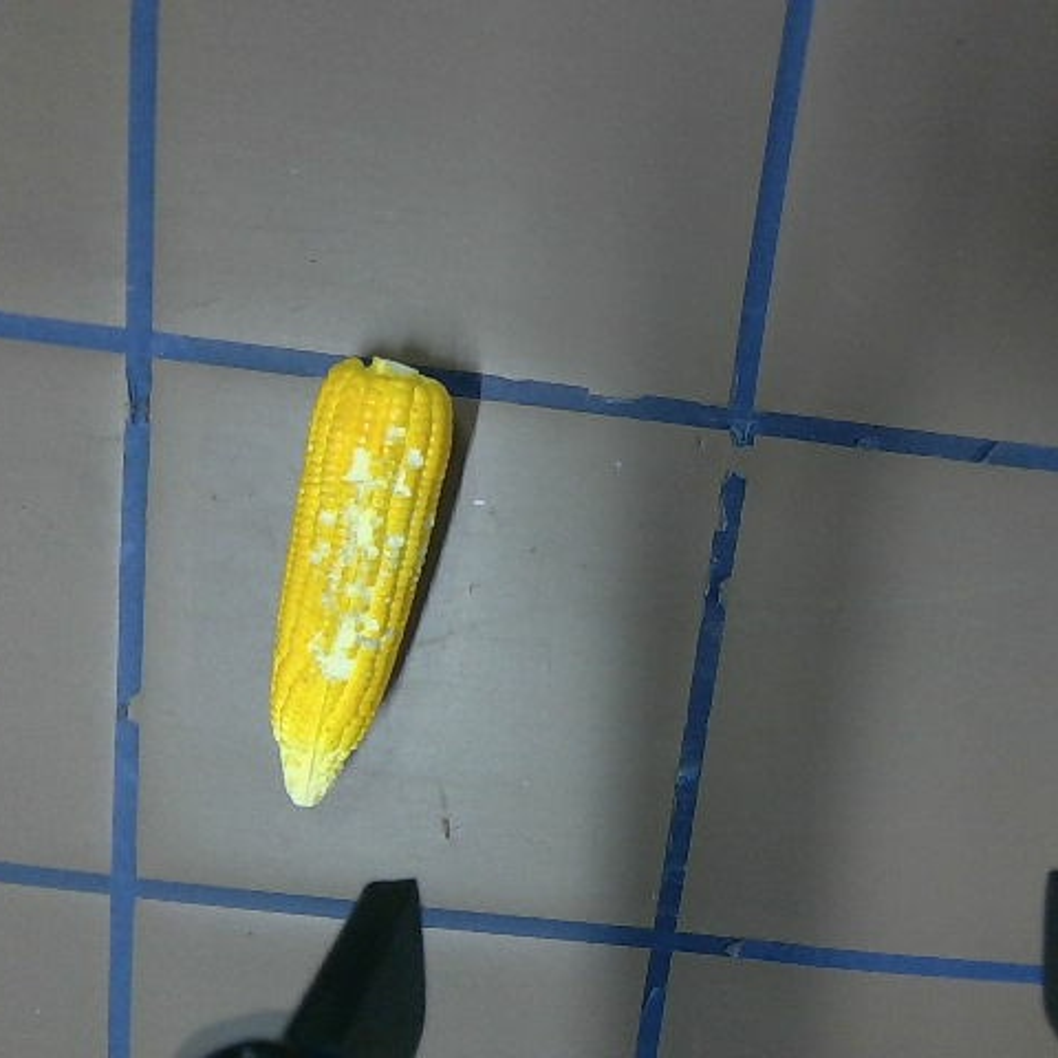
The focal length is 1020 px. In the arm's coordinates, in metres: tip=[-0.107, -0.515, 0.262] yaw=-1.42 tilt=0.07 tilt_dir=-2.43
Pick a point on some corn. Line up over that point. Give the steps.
Corn: pixel (382, 419)
Going straight down, the gripper lands at: (654, 560)
Offset right in the image ≈ -0.097 m
Offset up in the image ≈ 0.063 m
Image right, in the arm's axes = (cos(yaw), sin(yaw)) = (cos(-1.42), sin(-1.42)) = (0.150, -0.989)
Image up, in the arm's axes = (-sin(yaw), cos(yaw)) = (0.989, 0.150)
Move = offset right × image right + offset up × image up = -0.097 × (0.150, -0.989) + 0.063 × (0.989, 0.150) = (0.048, 0.105) m
Goal = tip + move = (-0.107, -0.515) + (0.048, 0.105) = (-0.059, -0.410) m
Distance to move = √(0.048² + 0.105²) = 0.115 m
Lined up already (within 0.02 m)? 0.115 ≥ 0.02, so no
